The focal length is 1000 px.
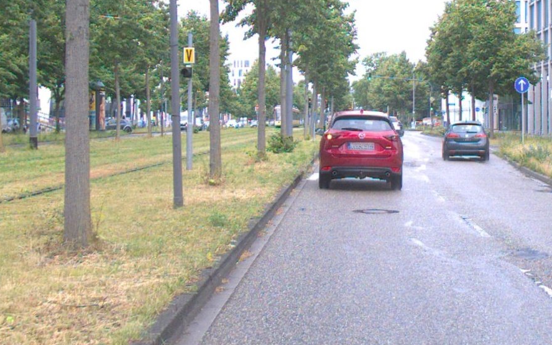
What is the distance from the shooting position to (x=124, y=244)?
10918mm

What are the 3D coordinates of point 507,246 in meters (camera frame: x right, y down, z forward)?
(2.85, 0.87, 12.21)

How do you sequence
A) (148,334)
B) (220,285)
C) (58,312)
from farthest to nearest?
(220,285), (58,312), (148,334)

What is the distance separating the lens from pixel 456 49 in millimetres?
69723

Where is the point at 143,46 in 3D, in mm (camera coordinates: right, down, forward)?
(-8827, -8033, 68003)

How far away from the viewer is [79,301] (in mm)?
7630

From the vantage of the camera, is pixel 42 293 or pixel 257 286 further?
pixel 257 286

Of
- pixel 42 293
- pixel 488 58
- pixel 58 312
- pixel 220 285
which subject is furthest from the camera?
pixel 488 58

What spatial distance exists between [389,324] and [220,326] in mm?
1258

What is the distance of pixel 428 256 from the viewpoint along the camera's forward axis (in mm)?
11208

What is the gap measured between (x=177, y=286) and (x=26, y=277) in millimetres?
1593

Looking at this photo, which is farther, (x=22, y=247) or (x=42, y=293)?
(x=22, y=247)

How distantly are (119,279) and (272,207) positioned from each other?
709 centimetres

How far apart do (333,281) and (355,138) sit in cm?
1135

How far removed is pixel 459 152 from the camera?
37014mm

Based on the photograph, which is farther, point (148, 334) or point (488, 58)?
point (488, 58)

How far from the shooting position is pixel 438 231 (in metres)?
13.9

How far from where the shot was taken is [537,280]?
967cm

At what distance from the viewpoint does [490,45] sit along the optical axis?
216ft

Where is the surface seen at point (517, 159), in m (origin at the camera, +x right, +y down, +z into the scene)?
(8.28, -0.41, 33.94)

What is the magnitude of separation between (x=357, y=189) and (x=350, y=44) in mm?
48780

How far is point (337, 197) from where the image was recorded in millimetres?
19835

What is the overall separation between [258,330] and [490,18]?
6160 cm
